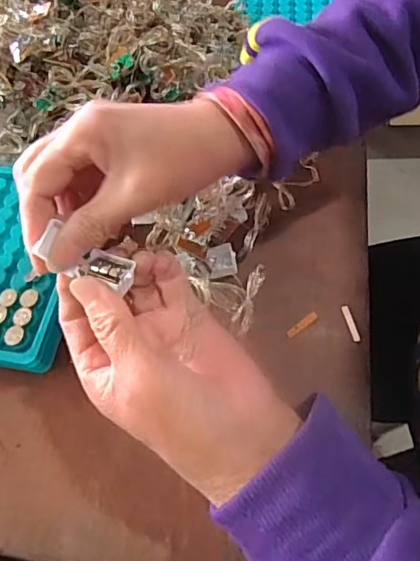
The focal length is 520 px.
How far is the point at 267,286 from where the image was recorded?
350 mm

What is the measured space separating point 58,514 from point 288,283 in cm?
17.9

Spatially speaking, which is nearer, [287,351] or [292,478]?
[292,478]

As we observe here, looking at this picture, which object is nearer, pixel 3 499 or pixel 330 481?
pixel 330 481

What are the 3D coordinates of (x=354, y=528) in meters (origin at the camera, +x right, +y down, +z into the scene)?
(0.062, 0.099, 0.258)

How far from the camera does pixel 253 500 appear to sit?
0.256m

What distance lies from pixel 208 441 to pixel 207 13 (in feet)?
1.160

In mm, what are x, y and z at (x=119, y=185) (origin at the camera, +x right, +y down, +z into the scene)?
(-44, -47, 250)

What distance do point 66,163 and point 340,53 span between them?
15.4cm

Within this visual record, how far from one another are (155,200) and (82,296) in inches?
2.30

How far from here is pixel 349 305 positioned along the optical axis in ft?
1.130

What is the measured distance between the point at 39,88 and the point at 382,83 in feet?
0.804

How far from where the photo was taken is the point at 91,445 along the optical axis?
336 millimetres

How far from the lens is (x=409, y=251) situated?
1.909ft

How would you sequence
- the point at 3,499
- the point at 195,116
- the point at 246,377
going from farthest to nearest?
1. the point at 3,499
2. the point at 246,377
3. the point at 195,116

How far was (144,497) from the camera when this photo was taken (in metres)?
0.324

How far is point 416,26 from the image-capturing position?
274 millimetres

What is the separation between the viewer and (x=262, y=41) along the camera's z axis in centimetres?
28.1

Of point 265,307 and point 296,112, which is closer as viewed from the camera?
point 296,112

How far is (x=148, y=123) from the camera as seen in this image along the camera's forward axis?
0.808ft

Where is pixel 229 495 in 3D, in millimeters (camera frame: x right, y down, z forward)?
(9, 88, 262)

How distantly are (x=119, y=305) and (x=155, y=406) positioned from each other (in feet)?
0.156

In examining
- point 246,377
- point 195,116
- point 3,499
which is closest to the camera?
point 195,116
